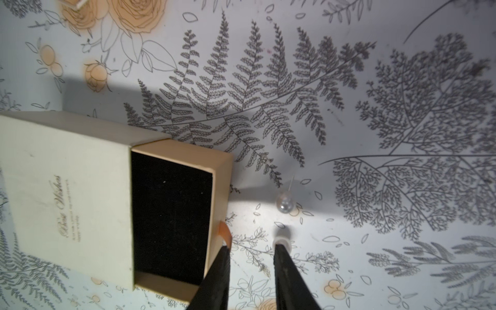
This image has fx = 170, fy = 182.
To reach the drawer located at (171, 209), the hand has to go left.
The forward distance from the fingertips along the gripper's pointing direction to the drawer located at (171, 209) is 1.5 centimeters.
